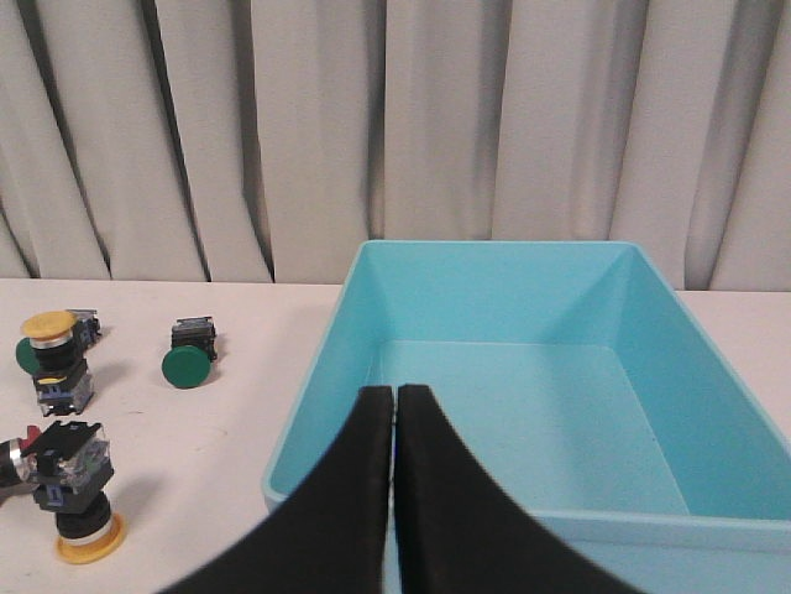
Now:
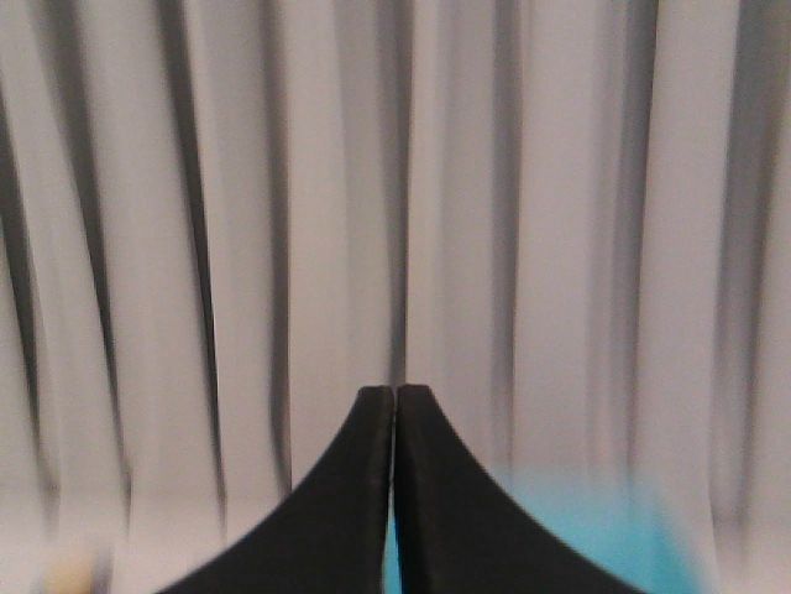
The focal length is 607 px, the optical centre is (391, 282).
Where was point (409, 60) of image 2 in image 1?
out of view
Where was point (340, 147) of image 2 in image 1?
out of view
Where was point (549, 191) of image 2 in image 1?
out of view
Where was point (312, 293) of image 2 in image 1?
[282, 82]
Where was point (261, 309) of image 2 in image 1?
[227, 102]
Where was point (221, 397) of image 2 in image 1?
[195, 200]
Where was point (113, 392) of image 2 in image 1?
[79, 196]
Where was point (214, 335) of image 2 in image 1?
[179, 133]
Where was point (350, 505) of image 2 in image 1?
on the gripper
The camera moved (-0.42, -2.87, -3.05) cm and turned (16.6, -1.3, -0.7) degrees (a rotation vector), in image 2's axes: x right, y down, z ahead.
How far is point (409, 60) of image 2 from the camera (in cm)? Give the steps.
Match in image 1: out of view, so can't triangulate
Depth by eye ≈ 63.6 cm
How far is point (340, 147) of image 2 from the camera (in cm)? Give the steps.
Match in image 1: out of view, so can't triangulate
Depth by eye ≈ 61.4 cm
